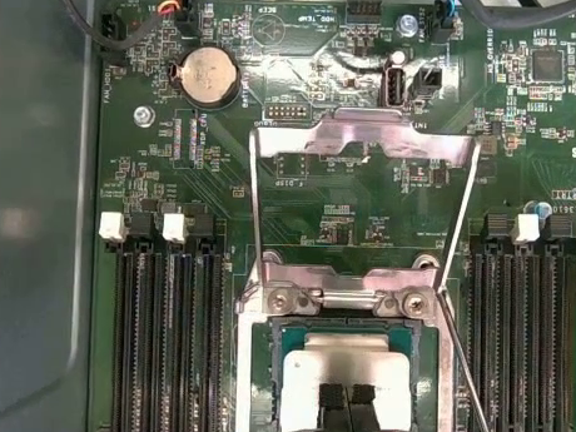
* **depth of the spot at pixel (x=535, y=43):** 17.5 cm.
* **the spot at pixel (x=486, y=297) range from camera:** 17.0 cm.
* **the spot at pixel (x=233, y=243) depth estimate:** 17.8 cm.
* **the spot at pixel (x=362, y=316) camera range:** 16.7 cm.
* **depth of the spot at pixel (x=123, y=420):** 17.6 cm.
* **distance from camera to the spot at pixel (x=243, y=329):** 17.5 cm.
